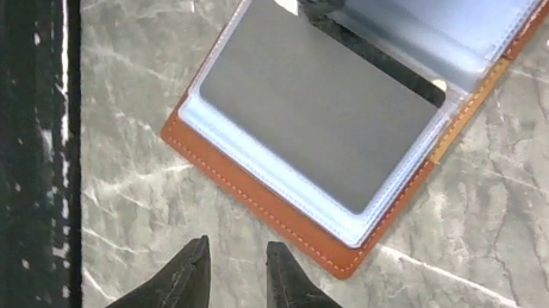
Q1. To end up at the dark grey card at [328, 111], should the card holder at [457, 33] be nudged left or right?
A) left B) right
A1. A) left

Q2. To drag the dark grey card at [328, 111] across to the card holder at [457, 33], does it go up or down in the image?
A) up B) down
A2. A) up

